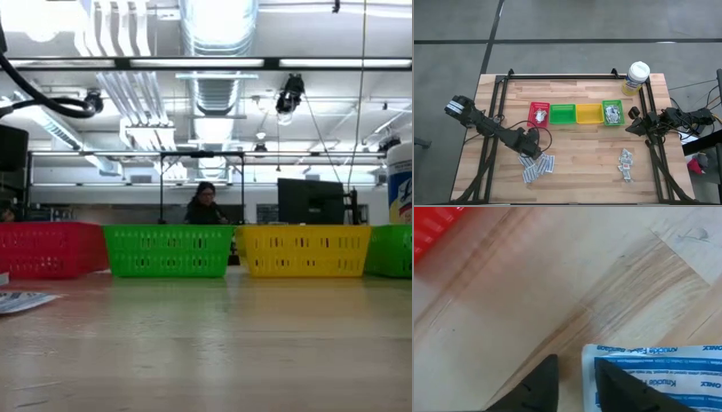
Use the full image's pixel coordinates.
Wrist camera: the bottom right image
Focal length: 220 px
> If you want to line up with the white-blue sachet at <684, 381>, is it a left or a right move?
right
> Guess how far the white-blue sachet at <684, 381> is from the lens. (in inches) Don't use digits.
four inches
